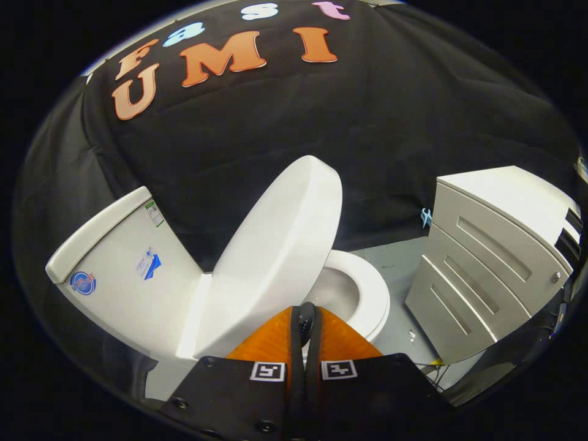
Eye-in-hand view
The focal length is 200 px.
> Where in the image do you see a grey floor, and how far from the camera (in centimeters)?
(390, 257), 110.7 cm
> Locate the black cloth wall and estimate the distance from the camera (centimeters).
(274, 135), 89.9 cm
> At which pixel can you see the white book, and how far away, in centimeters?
There isn't a white book in this view.
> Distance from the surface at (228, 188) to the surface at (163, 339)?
Roughly 91.4 cm.
